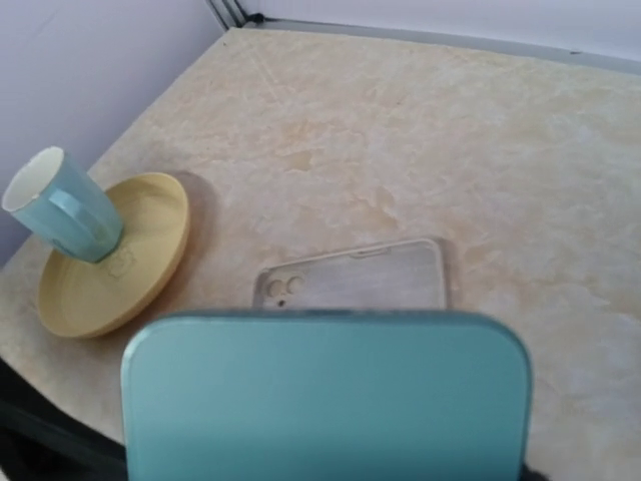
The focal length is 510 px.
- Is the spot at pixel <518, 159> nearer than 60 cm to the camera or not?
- Yes
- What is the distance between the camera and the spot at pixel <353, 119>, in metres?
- About 0.497 m
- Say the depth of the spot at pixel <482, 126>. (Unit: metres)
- About 0.420 m
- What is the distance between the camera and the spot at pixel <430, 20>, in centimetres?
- About 54.9 cm
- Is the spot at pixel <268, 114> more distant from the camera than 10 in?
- Yes
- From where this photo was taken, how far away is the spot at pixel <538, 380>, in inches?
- About 11.2 in
